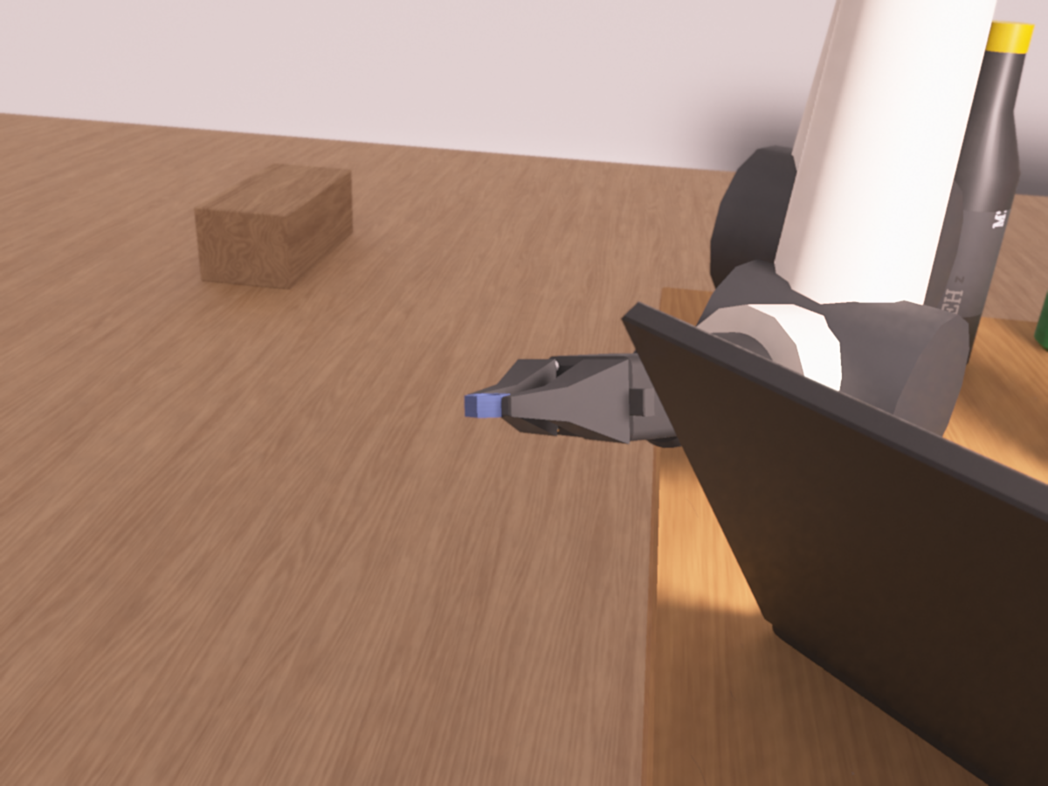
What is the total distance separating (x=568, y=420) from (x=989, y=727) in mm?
177

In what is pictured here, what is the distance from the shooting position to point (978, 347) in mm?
730

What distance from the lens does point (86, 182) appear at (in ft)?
13.504

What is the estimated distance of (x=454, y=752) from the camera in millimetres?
1369

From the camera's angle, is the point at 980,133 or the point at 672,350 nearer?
the point at 672,350

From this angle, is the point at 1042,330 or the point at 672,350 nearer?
the point at 672,350

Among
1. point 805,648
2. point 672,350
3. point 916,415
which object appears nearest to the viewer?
point 672,350

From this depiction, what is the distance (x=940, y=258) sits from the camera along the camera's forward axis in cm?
56.5

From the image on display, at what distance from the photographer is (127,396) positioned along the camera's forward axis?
232.2 cm

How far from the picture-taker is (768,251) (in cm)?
55.8

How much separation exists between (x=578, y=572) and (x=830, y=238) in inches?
53.08

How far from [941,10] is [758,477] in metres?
0.327

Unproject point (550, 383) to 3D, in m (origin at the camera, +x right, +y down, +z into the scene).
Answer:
(0.011, -0.004, 0.386)

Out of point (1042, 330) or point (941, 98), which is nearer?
point (941, 98)

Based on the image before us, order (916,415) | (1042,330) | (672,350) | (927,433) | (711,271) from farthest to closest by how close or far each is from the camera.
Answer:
(1042,330), (711,271), (916,415), (672,350), (927,433)

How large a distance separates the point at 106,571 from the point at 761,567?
160.0 centimetres

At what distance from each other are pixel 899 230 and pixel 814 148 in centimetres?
6.6

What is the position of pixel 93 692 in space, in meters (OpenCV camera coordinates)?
(-0.648, 0.451, 1.437)

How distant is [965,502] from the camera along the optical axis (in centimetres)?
21.2

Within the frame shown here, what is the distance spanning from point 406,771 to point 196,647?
432mm

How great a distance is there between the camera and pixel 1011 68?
612 mm

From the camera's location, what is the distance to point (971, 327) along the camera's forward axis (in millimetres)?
678

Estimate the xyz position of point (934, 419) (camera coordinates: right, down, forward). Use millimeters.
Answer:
(214, 14, 500)
